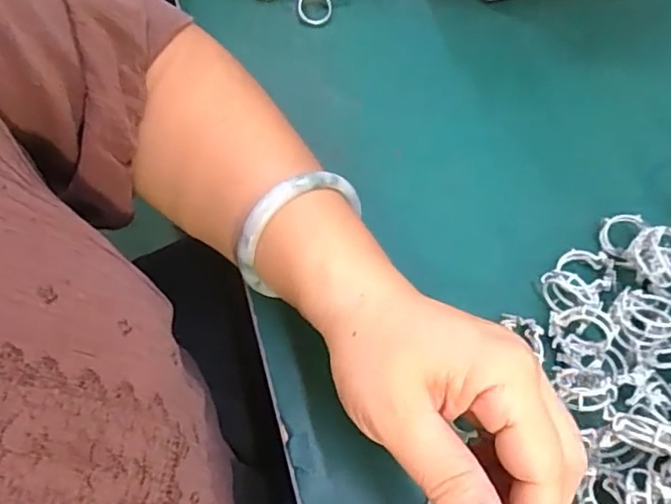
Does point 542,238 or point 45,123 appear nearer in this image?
point 45,123

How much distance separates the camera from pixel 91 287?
0.217m

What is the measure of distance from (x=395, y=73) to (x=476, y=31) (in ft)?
0.218

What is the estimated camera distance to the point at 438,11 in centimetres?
41.7

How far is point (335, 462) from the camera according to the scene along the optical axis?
0.947ft

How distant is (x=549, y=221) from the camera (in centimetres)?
35.4

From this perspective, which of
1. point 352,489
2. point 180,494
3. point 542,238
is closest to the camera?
point 180,494

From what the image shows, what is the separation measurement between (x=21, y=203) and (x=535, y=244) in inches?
10.83

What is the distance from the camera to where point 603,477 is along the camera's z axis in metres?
0.275

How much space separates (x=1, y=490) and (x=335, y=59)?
0.318m

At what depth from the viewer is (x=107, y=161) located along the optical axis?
27.7 cm

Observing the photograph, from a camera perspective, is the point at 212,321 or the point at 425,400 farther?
the point at 212,321

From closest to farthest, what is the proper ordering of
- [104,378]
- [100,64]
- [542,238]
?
[104,378]
[100,64]
[542,238]

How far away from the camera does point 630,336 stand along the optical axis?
0.298 meters

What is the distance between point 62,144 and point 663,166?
1.130 feet

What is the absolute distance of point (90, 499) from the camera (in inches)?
7.46

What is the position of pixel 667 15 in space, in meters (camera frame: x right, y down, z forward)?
(0.234, -0.166, 0.422)

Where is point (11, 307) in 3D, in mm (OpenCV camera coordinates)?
(-105, 18, 185)

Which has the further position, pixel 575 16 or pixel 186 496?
pixel 575 16

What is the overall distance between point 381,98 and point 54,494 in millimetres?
301

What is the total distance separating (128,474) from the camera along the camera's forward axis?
20.5cm

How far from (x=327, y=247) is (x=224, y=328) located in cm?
23.6

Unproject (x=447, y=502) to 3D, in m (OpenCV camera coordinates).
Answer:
(0.038, 0.085, 0.196)
